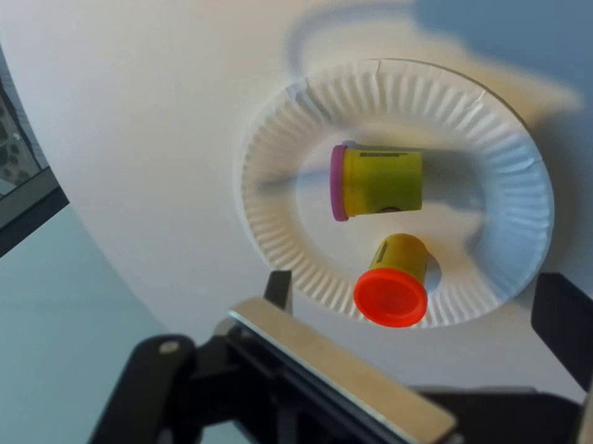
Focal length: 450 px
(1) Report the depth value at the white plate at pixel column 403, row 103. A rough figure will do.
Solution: 0.27 metres from the camera.
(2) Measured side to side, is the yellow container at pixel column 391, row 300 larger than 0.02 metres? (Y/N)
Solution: Y
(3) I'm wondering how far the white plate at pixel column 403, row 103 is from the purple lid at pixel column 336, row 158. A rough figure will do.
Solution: approx 0.05 metres
